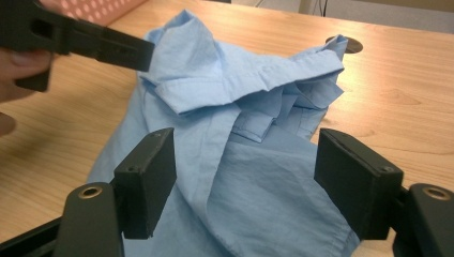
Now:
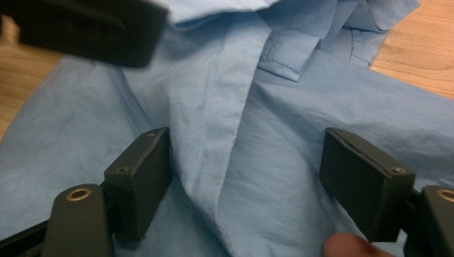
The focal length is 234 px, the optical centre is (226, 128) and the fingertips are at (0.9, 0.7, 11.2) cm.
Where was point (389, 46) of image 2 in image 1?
[328, 120]
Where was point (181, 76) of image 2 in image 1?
[186, 140]
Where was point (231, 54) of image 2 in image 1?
[215, 126]
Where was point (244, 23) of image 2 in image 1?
[224, 107]
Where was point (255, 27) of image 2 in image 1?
[230, 110]
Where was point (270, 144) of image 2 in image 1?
[240, 178]
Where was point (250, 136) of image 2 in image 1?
[227, 173]
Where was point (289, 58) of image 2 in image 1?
[255, 128]
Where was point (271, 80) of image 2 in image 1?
[244, 142]
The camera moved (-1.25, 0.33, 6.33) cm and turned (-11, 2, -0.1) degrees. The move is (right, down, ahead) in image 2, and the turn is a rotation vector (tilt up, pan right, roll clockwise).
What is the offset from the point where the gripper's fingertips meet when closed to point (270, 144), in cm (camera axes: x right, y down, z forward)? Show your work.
In image 1: (240, 178)
Lens distortion: small
Without the rotation = (240, 178) rotated by (11, -2, 0.1) degrees = (232, 132)
Parallax in x = 232 - 270 = -38 px
Pixels from centre = 232 - 226 = 6 px
Depth = (focal length × move right - pixels from centre × move ahead) / parallax = (234 × (-1.25) - 6 × 6.33) / (-38) = (-292.5 - 37.98) / (-38) = -330.48 / (-38) = 8.7 cm
Right of the camera = (x - centre x) × depth / focal length = (270 - 226) × 8.7 / 234 = 1.6 cm
Down from the camera = (y - centre y) × depth / focal length = (144 - 128) × 8.7 / 234 = 0.6 cm
Offset = (right, down, depth) - fingertips = (1.6, 0.6, 8.7) - (0.9, 0.7, 11.2) = (0.7, -0.1, -2.5) cm
Is that point where the fingertips would close? yes
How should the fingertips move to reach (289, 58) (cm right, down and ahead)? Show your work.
In image 1: (255, 128)
Lens distortion: small
Without the rotation = (255, 128) rotated by (11, -2, 0.1) degrees = (247, 83)
Parallax in x = 247 - 289 = -42 px
Pixels from centre = 247 - 226 = 21 px
Depth = (focal length × move right - pixels from centre × move ahead) / parallax = (234 × (-1.25) - 21 × 6.33) / (-42) = (-292.5 - 132.93) / (-42) = -425.43 / (-42) = 10.1 cm
Right of the camera = (x - centre x) × depth / focal length = (289 - 226) × 10.1 / 234 = 2.7 cm
Down from the camera = (y - centre y) × depth / focal length = (58 - 128) × 10.1 / 234 = -3.0 cm
Offset = (right, down, depth) - fingertips = (2.7, -3.0, 10.1) - (0.9, 0.7, 11.2) = (1.8, -3.7, -1.1) cm
Is that point where the fingertips would close? no
